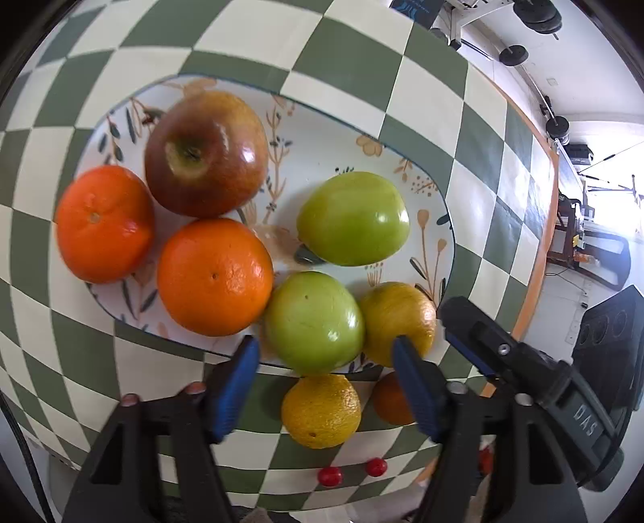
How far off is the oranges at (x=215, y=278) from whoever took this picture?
10.0 cm

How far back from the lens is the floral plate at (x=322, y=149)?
13.8 cm

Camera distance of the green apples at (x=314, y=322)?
11.9 cm

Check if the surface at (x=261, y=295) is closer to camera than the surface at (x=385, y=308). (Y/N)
Y

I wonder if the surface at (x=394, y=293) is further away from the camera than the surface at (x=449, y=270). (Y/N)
N

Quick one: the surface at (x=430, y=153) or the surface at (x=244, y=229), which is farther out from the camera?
the surface at (x=430, y=153)

